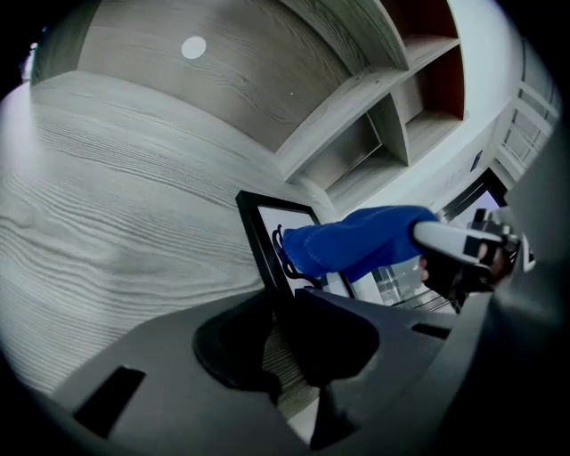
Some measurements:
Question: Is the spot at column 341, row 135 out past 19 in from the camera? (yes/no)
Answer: No

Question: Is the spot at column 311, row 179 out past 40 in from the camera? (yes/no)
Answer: No

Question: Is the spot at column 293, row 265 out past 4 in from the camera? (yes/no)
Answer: Yes

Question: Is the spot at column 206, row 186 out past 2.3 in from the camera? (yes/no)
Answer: Yes

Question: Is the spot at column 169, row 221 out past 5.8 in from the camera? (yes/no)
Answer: No

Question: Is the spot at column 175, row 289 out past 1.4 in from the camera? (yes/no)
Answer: Yes

